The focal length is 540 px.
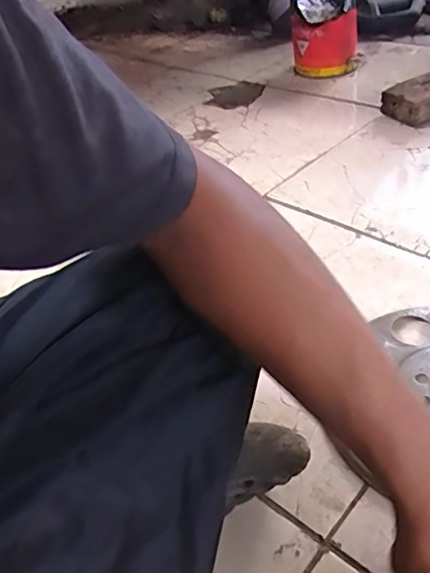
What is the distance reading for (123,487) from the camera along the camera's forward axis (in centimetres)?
34.9

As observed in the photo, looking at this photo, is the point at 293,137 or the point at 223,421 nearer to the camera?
the point at 223,421

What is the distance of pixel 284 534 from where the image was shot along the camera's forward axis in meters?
0.464

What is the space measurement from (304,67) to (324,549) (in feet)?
3.655

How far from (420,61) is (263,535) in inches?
49.87

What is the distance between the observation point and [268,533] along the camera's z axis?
46.8 centimetres

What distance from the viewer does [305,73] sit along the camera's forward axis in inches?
50.09

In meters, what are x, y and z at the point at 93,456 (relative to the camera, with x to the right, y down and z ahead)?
(-0.075, 0.106, 0.345)

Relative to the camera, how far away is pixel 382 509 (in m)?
0.465

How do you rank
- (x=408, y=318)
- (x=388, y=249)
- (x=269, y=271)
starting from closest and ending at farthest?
(x=269, y=271), (x=408, y=318), (x=388, y=249)

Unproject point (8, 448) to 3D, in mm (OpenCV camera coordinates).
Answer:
(-125, 99, 343)

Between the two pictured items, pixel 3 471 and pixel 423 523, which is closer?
pixel 423 523

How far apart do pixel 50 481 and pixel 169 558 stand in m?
0.093

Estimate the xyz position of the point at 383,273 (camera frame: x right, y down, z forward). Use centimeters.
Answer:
(22.9, -1.7, 72.0)

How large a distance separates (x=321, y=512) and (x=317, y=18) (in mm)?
1101

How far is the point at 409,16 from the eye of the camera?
1446 mm

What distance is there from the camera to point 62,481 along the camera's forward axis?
0.341m

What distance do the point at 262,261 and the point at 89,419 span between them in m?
0.146

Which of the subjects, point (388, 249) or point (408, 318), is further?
point (388, 249)

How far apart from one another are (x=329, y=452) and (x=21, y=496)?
0.288 meters

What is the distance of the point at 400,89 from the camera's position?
40.07 inches

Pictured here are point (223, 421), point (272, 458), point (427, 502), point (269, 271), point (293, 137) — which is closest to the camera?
point (427, 502)

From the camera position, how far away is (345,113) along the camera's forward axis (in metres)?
1.161
